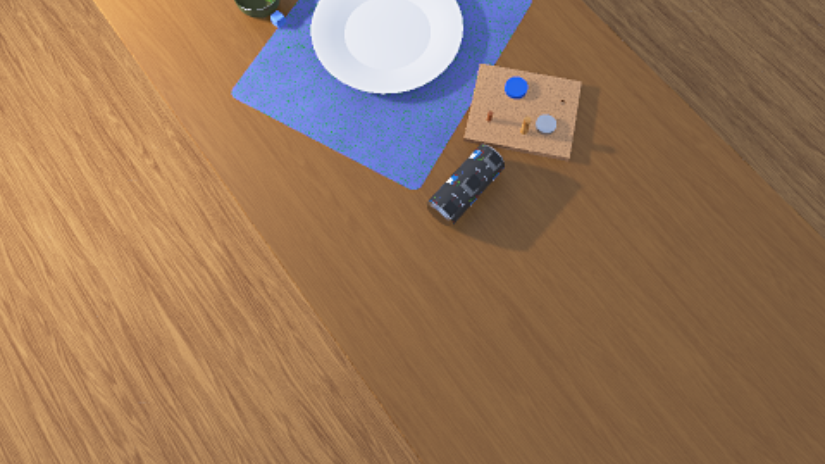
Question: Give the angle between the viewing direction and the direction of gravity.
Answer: roughly 18 degrees

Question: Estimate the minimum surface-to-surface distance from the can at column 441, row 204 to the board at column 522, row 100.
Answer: roughly 1.8 cm

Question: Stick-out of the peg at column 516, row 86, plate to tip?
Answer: roughly 0.9 cm

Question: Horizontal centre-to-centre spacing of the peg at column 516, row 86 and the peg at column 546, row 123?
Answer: roughly 8.2 cm

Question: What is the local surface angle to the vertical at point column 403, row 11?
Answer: roughly 90 degrees

